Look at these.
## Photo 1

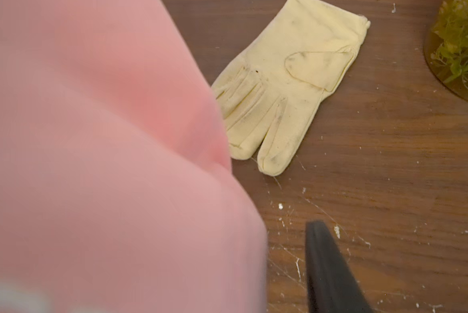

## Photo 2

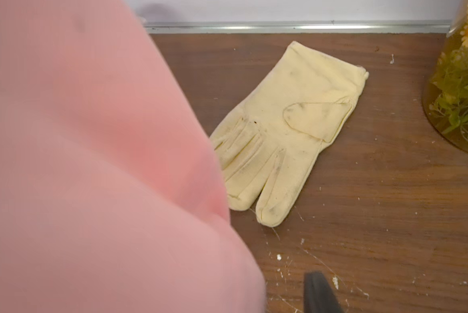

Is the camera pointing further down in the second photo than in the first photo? No
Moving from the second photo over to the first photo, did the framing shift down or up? Down
